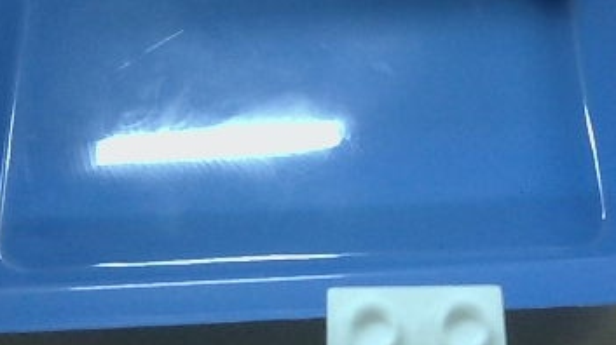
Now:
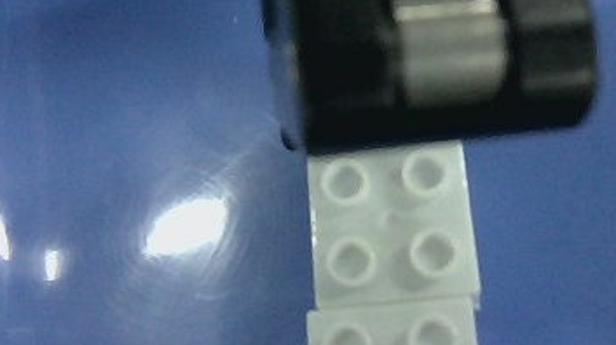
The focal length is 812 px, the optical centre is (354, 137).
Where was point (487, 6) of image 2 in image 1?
moved
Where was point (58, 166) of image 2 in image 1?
out of view
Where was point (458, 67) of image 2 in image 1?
moved
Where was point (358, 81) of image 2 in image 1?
moved
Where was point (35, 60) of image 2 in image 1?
out of view
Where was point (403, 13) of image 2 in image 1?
out of view
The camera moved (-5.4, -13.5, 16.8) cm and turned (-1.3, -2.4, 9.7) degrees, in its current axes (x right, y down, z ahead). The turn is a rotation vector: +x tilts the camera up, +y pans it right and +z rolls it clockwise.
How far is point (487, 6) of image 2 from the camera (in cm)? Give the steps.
In image 1: it moved, so can't triangulate
Estimated depth ≈ 6.8 cm
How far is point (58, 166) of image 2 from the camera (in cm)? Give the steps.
In image 1: out of view, so can't triangulate
Estimated depth ≈ 19.5 cm
